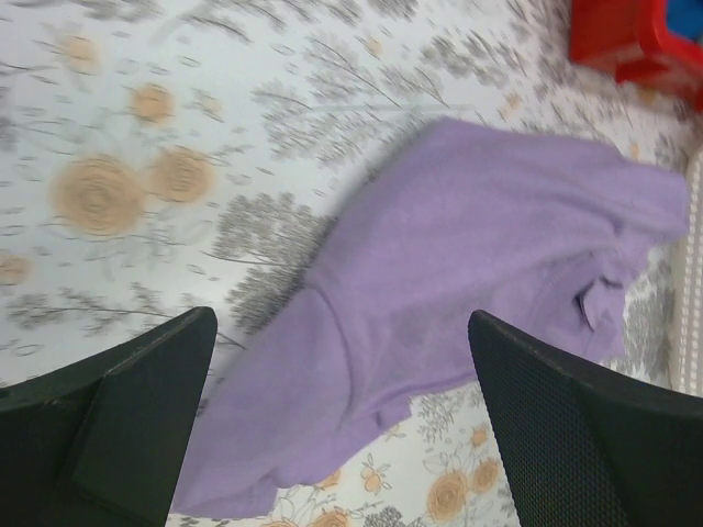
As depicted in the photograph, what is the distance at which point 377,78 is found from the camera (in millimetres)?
282

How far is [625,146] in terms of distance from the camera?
0.415m

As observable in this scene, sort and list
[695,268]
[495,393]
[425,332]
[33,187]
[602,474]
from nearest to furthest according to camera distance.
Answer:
1. [602,474]
2. [495,393]
3. [33,187]
4. [425,332]
5. [695,268]

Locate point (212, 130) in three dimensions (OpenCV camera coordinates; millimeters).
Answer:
(-72, -76, 237)

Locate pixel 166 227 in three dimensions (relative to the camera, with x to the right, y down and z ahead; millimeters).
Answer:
(-94, -21, 229)

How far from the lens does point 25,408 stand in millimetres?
63

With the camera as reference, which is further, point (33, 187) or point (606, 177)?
point (606, 177)

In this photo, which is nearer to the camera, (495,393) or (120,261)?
(495,393)

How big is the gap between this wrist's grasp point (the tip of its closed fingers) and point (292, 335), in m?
0.081

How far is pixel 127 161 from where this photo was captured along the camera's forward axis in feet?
0.717

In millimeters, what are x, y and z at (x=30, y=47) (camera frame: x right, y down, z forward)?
(-144, -101, 196)

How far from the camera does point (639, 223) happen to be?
1.224 ft

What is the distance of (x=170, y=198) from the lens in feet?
0.753

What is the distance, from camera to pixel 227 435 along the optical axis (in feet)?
0.711

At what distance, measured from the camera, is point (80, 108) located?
8.15 inches

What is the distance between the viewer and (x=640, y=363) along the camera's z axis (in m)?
0.459

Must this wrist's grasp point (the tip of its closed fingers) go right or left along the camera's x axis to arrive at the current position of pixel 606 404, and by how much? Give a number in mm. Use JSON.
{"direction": "right", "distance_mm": 46}

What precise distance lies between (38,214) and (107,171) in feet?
0.121

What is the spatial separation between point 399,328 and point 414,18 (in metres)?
0.211

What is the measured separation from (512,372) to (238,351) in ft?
0.583

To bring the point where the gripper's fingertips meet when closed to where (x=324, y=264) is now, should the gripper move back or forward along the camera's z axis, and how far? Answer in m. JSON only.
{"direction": "forward", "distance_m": 0.091}

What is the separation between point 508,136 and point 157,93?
24.2 cm

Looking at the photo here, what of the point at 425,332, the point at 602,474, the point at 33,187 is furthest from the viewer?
the point at 425,332

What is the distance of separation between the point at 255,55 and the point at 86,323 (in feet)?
0.563

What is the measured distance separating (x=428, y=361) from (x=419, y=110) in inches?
6.81

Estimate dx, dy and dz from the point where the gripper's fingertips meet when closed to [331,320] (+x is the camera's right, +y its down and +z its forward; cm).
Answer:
(-0.5, 0.9, 7.6)

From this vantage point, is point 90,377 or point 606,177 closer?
point 90,377
